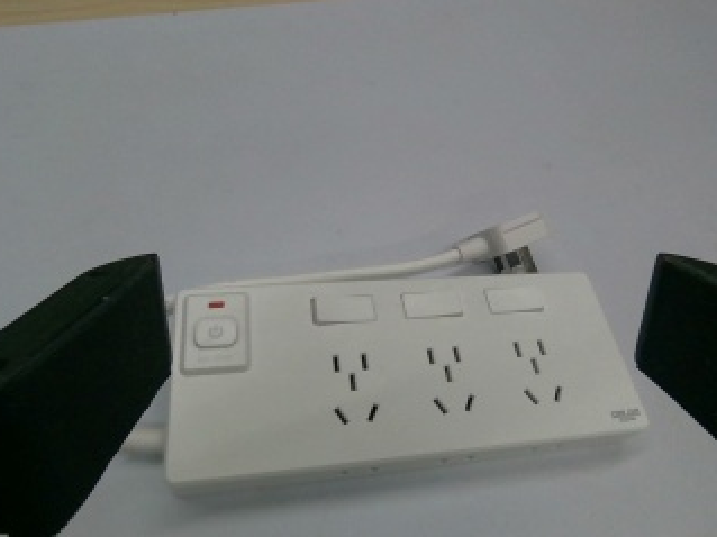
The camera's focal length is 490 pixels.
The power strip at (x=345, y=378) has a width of 8.6 centimetres.
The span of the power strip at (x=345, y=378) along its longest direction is 21.0 centimetres.
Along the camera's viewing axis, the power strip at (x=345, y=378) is 21.6 centimetres out.
